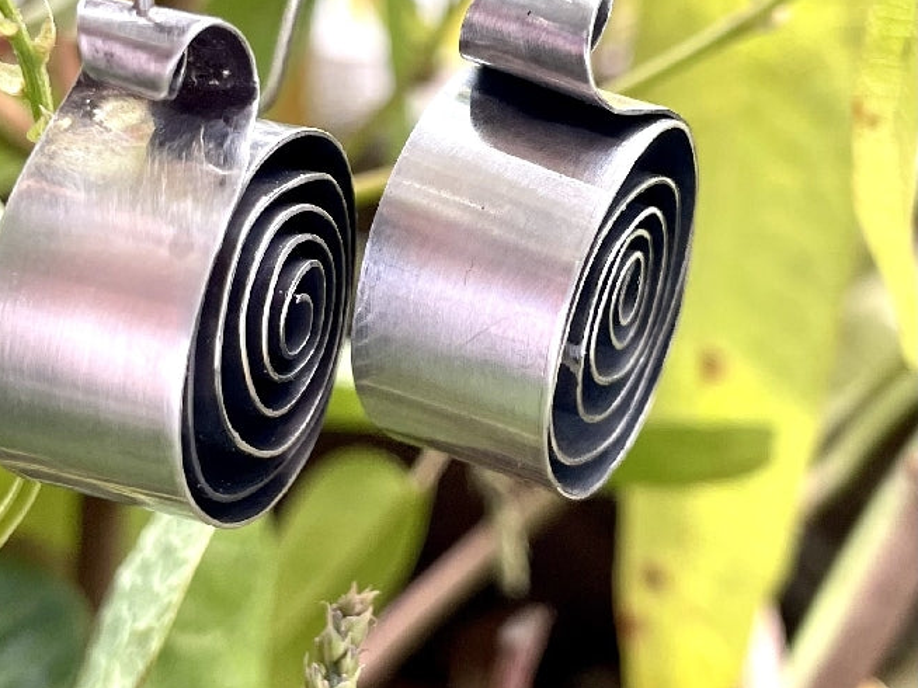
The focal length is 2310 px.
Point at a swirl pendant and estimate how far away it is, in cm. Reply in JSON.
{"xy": [528, 250], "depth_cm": 7.7}
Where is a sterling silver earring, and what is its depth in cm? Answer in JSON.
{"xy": [162, 236], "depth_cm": 7.4}
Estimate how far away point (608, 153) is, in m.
0.078
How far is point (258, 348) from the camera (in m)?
0.078
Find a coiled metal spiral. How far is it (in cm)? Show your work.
Pixel: (622, 319)
Edge pixels: (569, 496), (681, 125)
Apparent size = sqrt((681 - 569)^2 + (496 - 125)^2) = 388 px
Actual size ≈ 1.4 cm
Depth = focal length * actual size / apparent size = 2310 * 1.4 / 388 = 8.3 cm
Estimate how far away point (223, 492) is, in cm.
7.9
